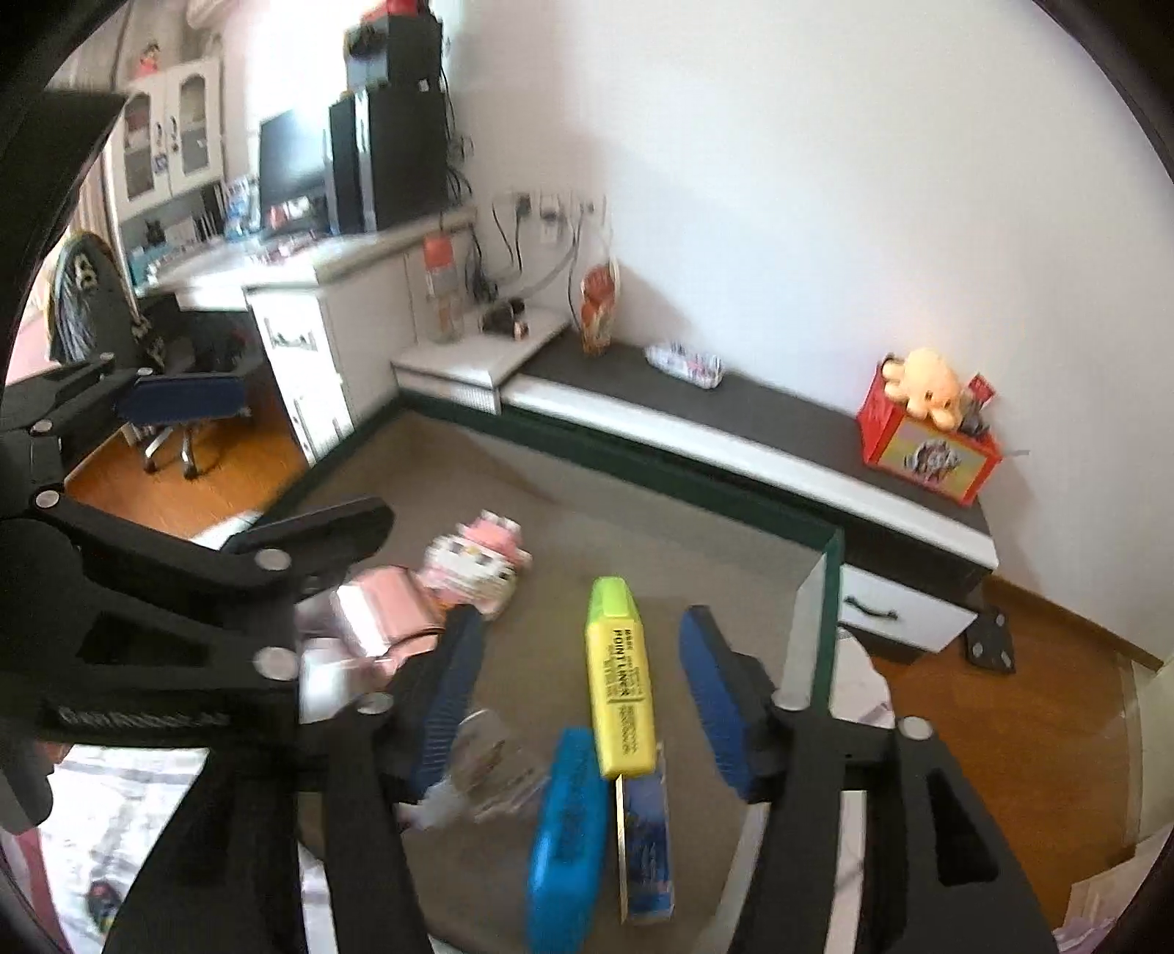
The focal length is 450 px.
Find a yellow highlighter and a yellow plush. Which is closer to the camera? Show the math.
Yellow highlighter: at (617, 660), depth ≈ 19.1 cm
Yellow plush: at (923, 382), depth ≈ 70.4 cm
Comparison: 19.1 < 70.4
Closer: yellow highlighter
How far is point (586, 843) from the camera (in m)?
0.139
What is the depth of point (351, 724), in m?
0.065
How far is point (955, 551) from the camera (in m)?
0.690
